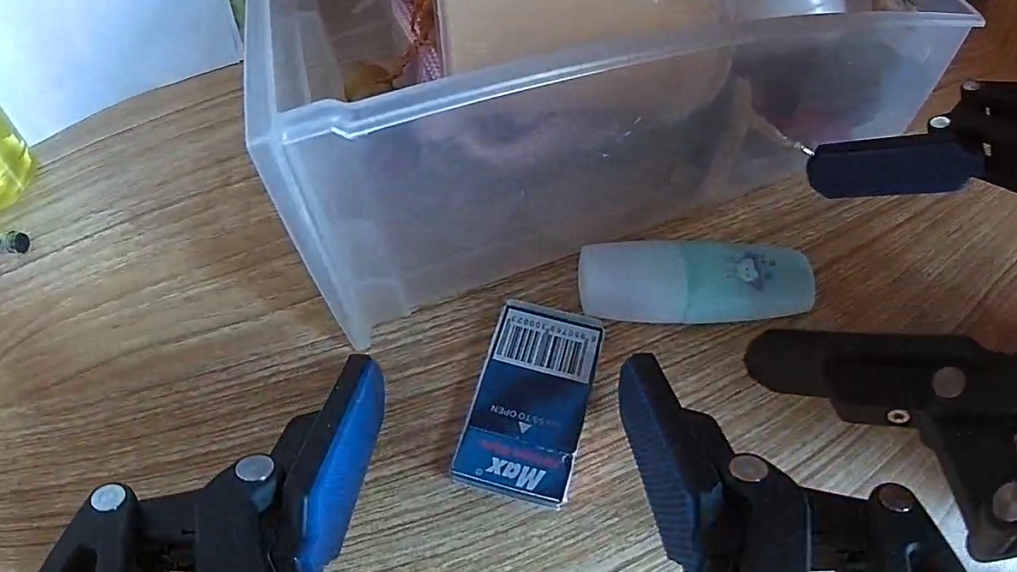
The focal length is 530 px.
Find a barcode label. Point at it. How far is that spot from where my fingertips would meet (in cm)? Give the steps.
Where the fingertips would meet: pixel (502, 371), depth ≈ 13.1 cm
Barcode label: pixel (538, 342), depth ≈ 13.0 cm
Ahead = object depth - fingertip depth = 13.0 - 13.1 = -0.1 cm
Right of the fingertips ≈ 0.9 cm
Down from the fingertips ≈ -0.7 cm
Total distance = √(ahead² + right² + down²) = √((-0.1)² + 0.9² + (-0.7)²) = 1.1 cm
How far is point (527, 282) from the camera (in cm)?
14.8
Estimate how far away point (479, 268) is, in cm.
13.5
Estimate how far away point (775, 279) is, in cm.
13.4
